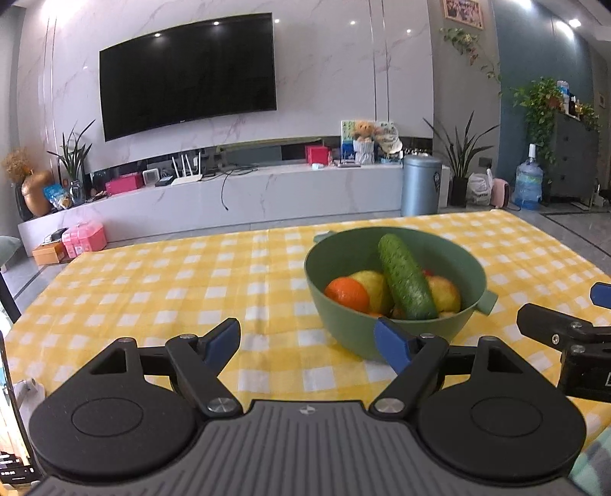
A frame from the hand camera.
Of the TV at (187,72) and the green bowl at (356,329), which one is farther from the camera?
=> the TV
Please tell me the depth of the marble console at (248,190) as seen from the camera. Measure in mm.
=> 1655 millimeters
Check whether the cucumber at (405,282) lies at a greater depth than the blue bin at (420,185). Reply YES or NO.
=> NO
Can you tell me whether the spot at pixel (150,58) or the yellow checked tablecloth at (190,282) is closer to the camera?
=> the yellow checked tablecloth at (190,282)
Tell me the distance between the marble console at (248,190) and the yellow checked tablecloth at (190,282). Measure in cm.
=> 132.5 centimeters
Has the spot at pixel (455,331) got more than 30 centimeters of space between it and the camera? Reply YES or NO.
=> NO
